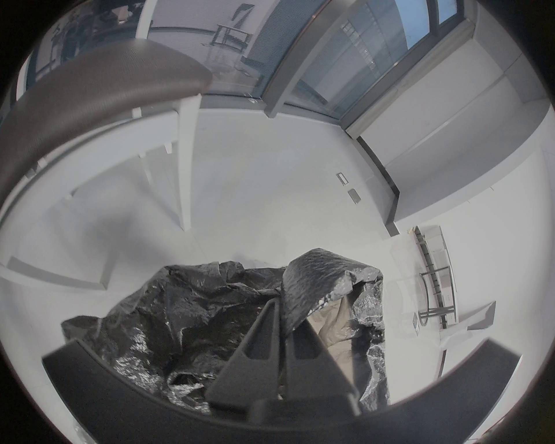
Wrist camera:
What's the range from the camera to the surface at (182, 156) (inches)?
It's 7.5 in away.
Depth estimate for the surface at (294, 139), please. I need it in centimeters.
Its depth is about 100.6 cm.
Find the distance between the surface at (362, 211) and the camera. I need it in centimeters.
Estimated at 109.3 cm.
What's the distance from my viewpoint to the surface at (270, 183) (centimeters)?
Estimated at 70.9 cm.
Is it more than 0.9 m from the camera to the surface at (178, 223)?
No.
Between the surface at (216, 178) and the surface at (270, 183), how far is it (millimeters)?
It's about 255 mm.
